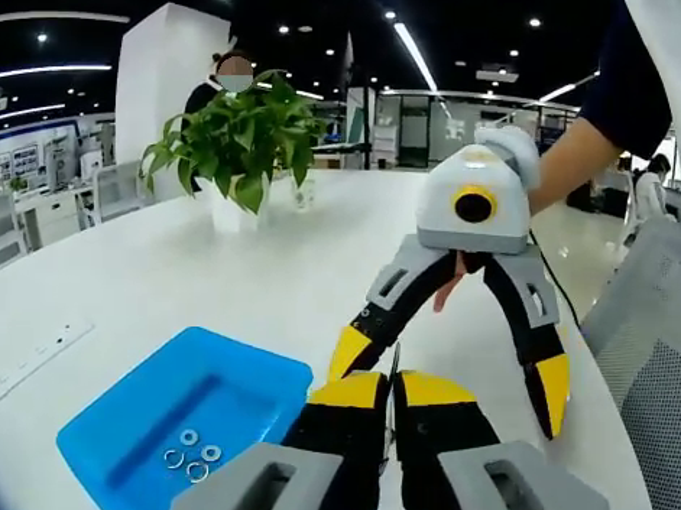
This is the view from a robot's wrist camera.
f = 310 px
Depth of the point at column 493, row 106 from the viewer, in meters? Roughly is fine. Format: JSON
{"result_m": 4.71}
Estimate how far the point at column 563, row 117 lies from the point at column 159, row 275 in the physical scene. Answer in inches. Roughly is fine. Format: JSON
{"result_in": 258}
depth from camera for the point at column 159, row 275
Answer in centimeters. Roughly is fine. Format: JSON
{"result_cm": 45}
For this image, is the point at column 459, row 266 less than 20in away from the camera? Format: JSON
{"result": true}
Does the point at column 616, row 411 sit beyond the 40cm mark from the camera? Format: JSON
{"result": false}
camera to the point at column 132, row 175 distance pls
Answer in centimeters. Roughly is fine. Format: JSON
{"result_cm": 207}
